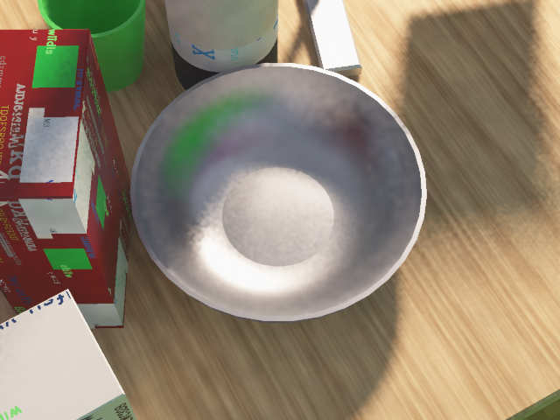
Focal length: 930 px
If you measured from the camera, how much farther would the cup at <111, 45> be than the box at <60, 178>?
about 17.6 cm

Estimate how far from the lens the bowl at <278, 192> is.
about 63.0 cm

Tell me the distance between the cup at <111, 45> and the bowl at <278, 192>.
about 14.8 cm

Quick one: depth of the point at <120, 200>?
about 57.8 cm

